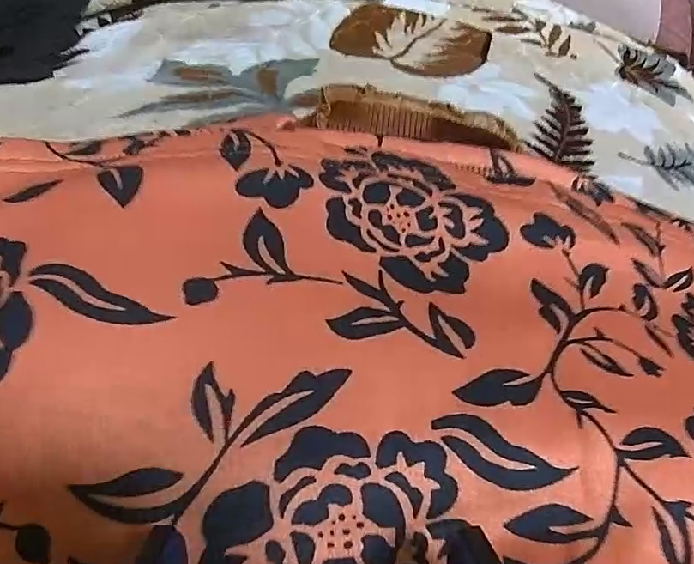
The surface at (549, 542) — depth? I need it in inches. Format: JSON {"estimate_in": 4.9}
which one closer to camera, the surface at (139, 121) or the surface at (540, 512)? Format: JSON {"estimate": "surface at (540, 512)"}
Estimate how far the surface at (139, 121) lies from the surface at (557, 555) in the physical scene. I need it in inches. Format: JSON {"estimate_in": 11.4}
